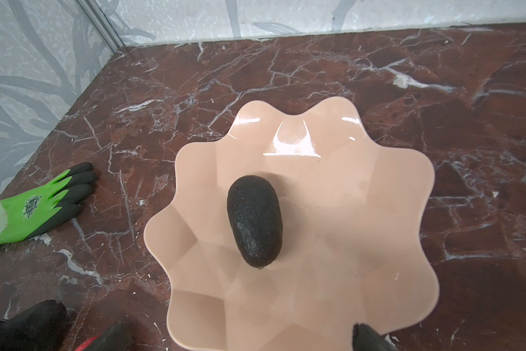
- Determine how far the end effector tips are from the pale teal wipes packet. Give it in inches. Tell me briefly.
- I can't tell, because I don't see any pale teal wipes packet.
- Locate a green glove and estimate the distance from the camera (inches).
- (39, 209), 15.2 inches
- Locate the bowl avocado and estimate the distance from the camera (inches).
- (254, 224), 8.5 inches
